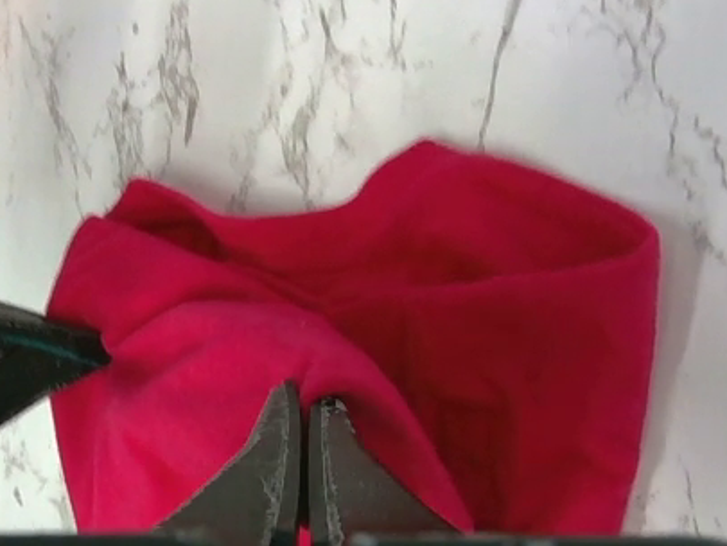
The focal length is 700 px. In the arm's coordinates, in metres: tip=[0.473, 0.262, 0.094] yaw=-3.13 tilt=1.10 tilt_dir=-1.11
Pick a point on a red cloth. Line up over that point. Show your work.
Red cloth: at (471, 304)
Where the gripper would land: (451, 391)
Offset right in the image ≈ 0.007 m
Offset up in the image ≈ 0.024 m
Image right, in the arm's axes = (cos(yaw), sin(yaw)) = (cos(-3.13), sin(-3.13)) = (-1.000, -0.012)
Image up, in the arm's axes = (-sin(yaw), cos(yaw)) = (0.012, -1.000)
Move = offset right × image right + offset up × image up = 0.007 × (-1.000, -0.012) + 0.024 × (0.012, -1.000) = (-0.007, -0.024) m
New position = tip + move = (0.473, 0.262) + (-0.007, -0.024) = (0.466, 0.238) m
Distance to move = √((-0.007)² + (-0.024)²) = 0.025 m
Lined up to begin with (within 0.02 m)? 0.025 ≥ 0.02, so no
